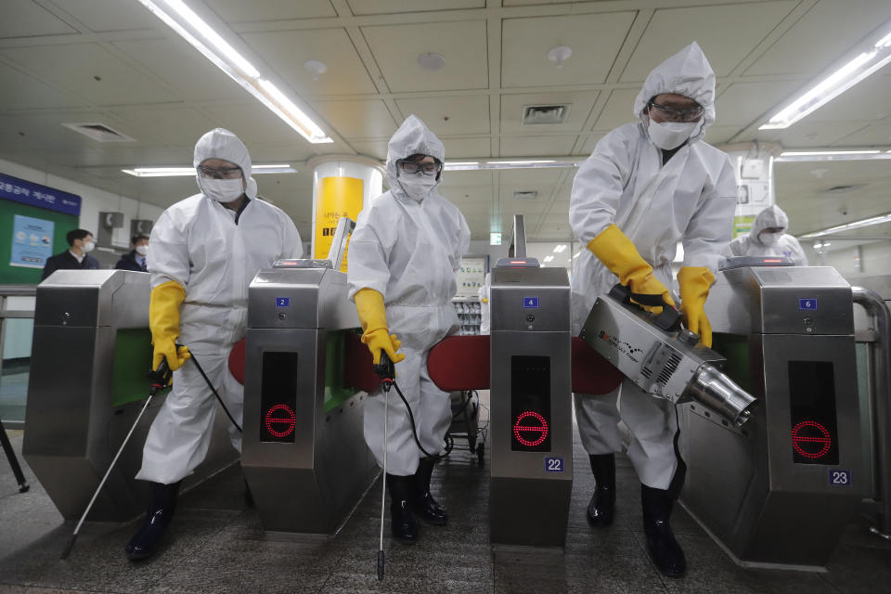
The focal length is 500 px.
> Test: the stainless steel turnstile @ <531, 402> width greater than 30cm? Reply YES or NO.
NO
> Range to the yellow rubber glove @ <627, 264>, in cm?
~156cm
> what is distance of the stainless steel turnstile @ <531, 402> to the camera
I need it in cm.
~157cm
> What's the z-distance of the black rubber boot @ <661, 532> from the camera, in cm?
~164cm
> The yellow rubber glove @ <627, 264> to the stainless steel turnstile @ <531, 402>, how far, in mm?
~521mm
